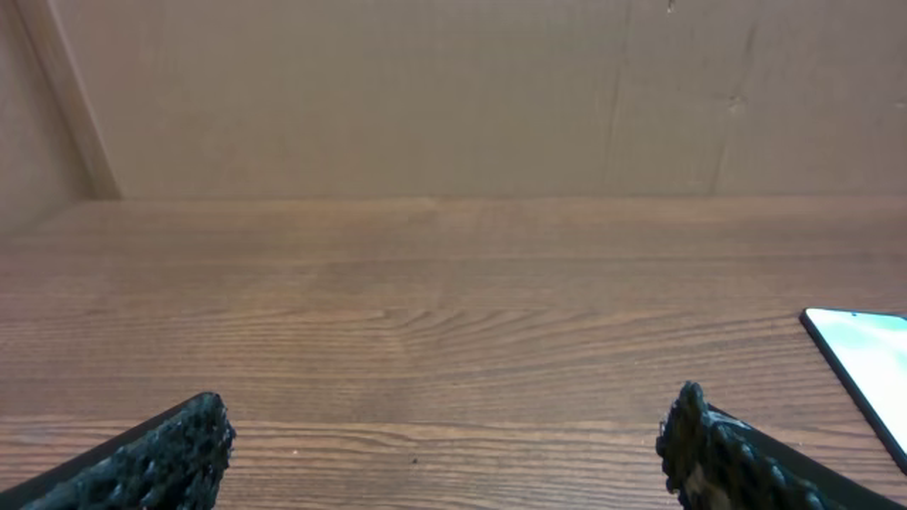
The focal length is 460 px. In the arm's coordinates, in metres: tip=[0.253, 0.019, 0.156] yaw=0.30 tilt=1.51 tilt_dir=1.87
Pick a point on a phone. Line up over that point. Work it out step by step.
Phone: at (860, 339)
Where the gripper would land: below the image
Gap right in the image: about 0.309 m
Gap up in the image: about 0.204 m
Image right, in the arm's axes = (cos(yaw), sin(yaw)) = (cos(0.30), sin(0.30)) = (0.955, 0.296)
Image up, in the arm's axes = (-sin(yaw), cos(yaw)) = (-0.296, 0.955)
Move = gap right * image right + gap up * image up = 0.309 * (0.955, 0.296) + 0.204 * (-0.296, 0.955) = (0.235, 0.286) m
Target = tip + move = (0.253, 0.019) + (0.235, 0.286) = (0.488, 0.305) m
Length of the move = sqrt(0.235^2 + 0.286^2) = 0.370 m
Lined up before the move (within 0.02 m)? 0.370 >= 0.02, so no
